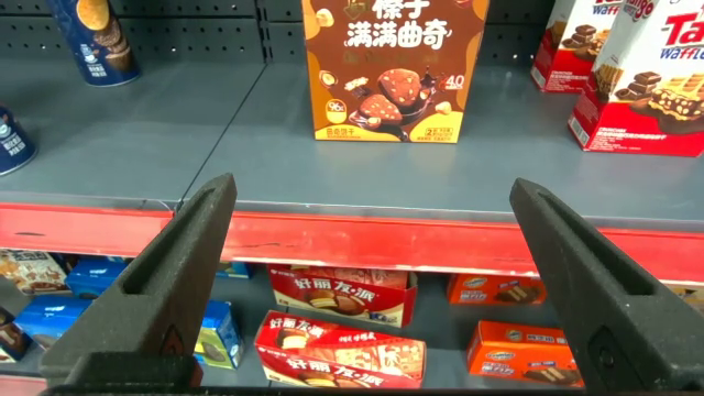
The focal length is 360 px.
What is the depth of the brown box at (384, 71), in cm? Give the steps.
True size ≈ 13.5 cm
Endpoints: (309, 71), (473, 71)
Size in the image = 473 - 309 = 164 px
Depth = focal length * true size / size in the image = 360 * 13.5 / 164 = 29.6 cm
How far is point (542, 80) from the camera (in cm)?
42.7
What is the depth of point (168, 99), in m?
0.427
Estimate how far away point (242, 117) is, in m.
0.393
